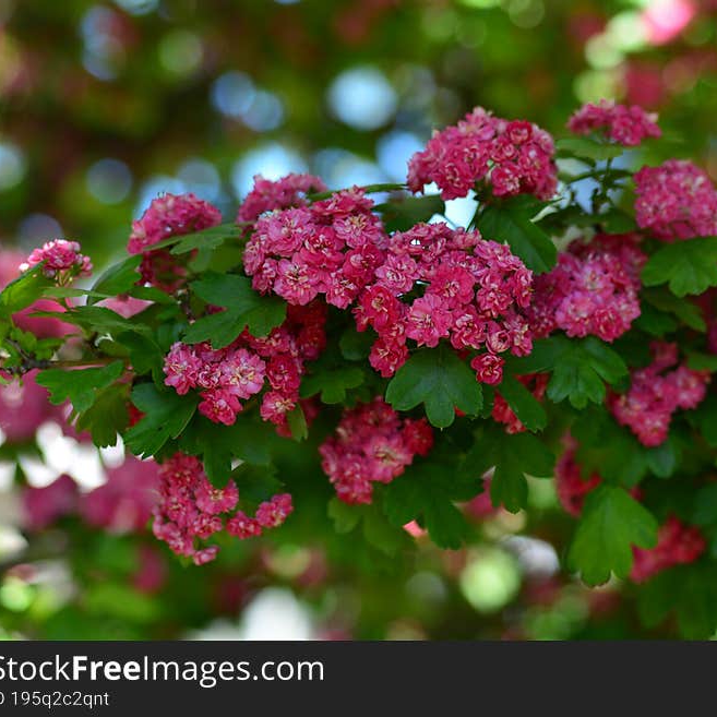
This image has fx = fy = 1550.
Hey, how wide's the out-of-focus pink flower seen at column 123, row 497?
Around 4.1cm across.
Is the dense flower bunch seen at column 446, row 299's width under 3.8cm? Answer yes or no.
no
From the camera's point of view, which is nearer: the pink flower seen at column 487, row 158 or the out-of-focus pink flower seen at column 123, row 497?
Should be the pink flower.
